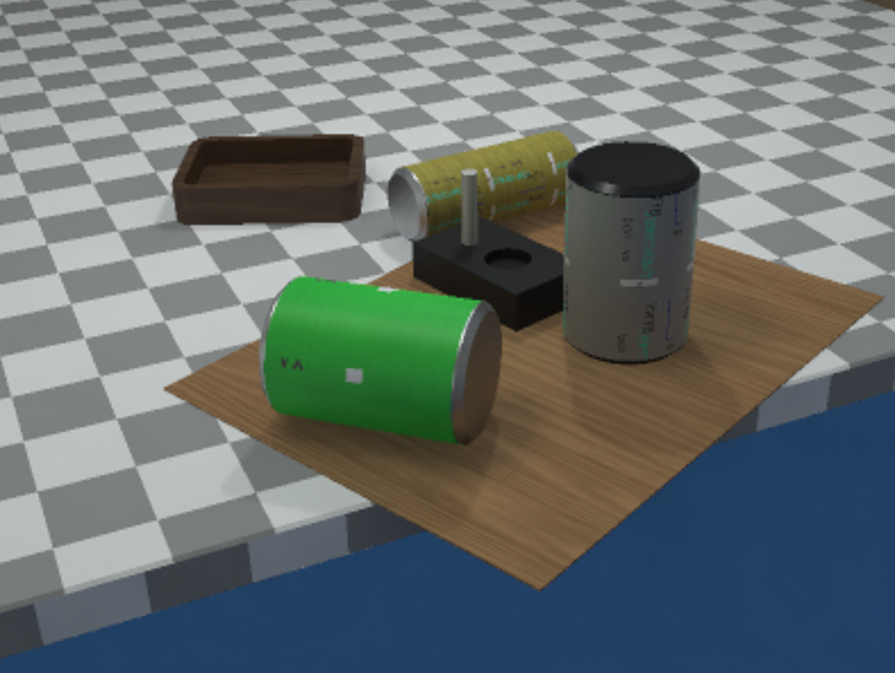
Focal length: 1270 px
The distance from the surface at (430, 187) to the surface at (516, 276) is 0.11 m.
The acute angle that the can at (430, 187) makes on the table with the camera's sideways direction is 31 degrees.
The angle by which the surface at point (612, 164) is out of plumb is 90 degrees.
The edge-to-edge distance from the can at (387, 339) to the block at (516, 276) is 0.07 m.
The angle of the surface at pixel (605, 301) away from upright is 0 degrees.
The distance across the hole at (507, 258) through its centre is 0.03 m.
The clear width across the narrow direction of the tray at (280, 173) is 0.09 m.
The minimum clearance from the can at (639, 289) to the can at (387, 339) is 0.06 m.
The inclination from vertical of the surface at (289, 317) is 55 degrees.
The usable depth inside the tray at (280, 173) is 0.02 m.
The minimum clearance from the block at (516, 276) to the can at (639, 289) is 0.01 m.
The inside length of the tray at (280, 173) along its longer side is 0.12 m.
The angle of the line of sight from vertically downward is 60 degrees.
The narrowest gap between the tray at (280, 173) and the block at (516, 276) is 0.10 m.
